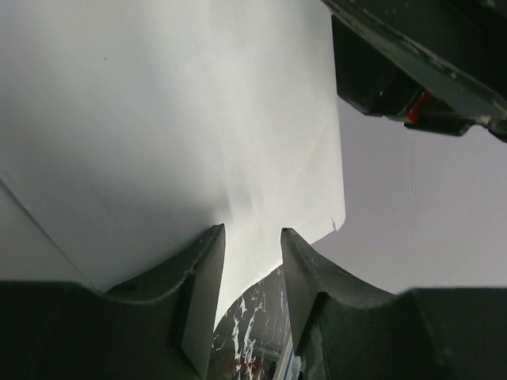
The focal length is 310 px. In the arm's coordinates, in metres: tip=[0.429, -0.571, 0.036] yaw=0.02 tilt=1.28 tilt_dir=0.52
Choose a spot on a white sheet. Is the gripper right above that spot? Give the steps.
White sheet: at (166, 119)
Going straight down, the gripper lands at: (225, 228)
Error right in the image ≈ -0.039 m
Error up in the image ≈ 0.059 m
Image right, in the arm's axes = (cos(yaw), sin(yaw)) = (cos(0.02), sin(0.02)) = (1.000, 0.020)
Image up, in the arm's axes = (-sin(yaw), cos(yaw)) = (-0.020, 1.000)
Move = error right · image right + error up · image up = -0.039 · (1.000, 0.020) + 0.059 · (-0.020, 1.000) = (-0.040, 0.058) m
Goal = tip + move = (0.429, -0.571) + (-0.040, 0.058) = (0.389, -0.513) m
Distance to move = √((-0.040)² + 0.058²) = 0.070 m
Lined up (within 0.02 m)? 0.070 ≥ 0.02, so no
